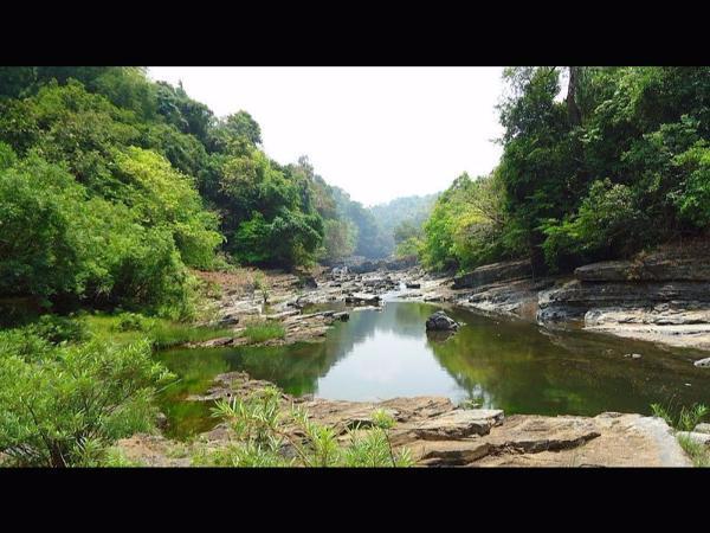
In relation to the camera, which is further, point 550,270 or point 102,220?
point 550,270

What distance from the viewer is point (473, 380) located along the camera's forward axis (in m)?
11.8

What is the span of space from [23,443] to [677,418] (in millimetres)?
10068

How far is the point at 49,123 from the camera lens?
22656 millimetres

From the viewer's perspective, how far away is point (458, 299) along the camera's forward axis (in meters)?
29.3

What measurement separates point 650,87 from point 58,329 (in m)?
23.7

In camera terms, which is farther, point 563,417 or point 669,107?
point 669,107

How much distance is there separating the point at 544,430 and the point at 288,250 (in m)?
40.4

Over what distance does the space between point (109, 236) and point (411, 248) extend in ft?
190

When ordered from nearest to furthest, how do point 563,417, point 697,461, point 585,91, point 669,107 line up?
point 697,461, point 563,417, point 669,107, point 585,91

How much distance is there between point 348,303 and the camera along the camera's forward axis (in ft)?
98.2

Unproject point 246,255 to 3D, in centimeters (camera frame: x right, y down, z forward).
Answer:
(-1135, -118, 4416)

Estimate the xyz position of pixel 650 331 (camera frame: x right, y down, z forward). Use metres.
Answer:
(10.31, 2.25, 14.71)

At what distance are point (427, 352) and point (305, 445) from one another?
1082cm

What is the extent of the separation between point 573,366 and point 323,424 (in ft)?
26.6

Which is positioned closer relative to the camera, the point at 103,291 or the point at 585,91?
the point at 103,291

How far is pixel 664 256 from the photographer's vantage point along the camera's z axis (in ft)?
57.5

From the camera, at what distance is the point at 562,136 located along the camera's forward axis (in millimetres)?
23891

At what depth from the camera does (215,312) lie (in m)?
22.8

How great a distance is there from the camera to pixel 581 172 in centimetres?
2302

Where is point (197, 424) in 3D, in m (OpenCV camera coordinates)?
(-3.21, 3.21, 8.55)

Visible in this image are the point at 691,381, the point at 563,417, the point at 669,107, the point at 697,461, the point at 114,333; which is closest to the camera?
the point at 697,461

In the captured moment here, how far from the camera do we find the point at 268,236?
43500 millimetres
